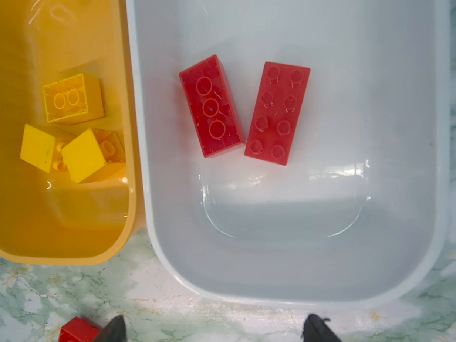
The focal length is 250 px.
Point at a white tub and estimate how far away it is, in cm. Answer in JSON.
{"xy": [338, 264], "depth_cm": 17.4}
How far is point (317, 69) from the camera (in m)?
0.181
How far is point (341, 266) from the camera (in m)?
0.172
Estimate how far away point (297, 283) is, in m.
0.161
